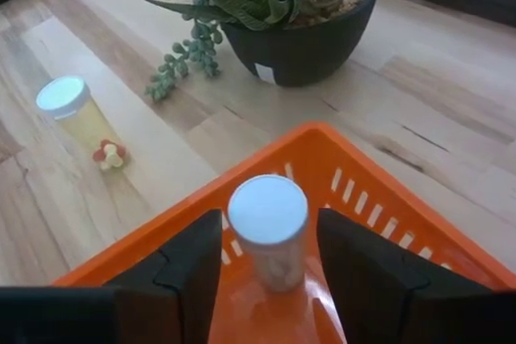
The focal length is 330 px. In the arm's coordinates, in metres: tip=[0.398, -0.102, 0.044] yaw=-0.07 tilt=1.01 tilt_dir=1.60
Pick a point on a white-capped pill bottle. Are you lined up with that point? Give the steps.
White-capped pill bottle: at (268, 218)
Going straight down, the gripper lands at: (270, 219)
Offset right in the image ≈ -0.001 m
Offset up in the image ≈ -0.001 m
Image right, in the arm's axes = (cos(yaw), sin(yaw)) = (cos(-0.07), sin(-0.07)) = (0.998, -0.070)
Image up, in the arm's axes = (-sin(yaw), cos(yaw)) = (0.070, 0.998)
Move = offset right * image right + offset up * image up = -0.001 * (0.998, -0.070) + (-0.001) * (0.070, 0.998) = (-0.001, -0.001) m
Target = tip + move = (0.398, -0.102) + (-0.001, -0.001) = (0.397, -0.103) m
Length of the move = sqrt((-0.001)^2 + (-0.001)^2) = 0.001 m
Lined up (within 0.02 m)? 0.001 < 0.02, so yes
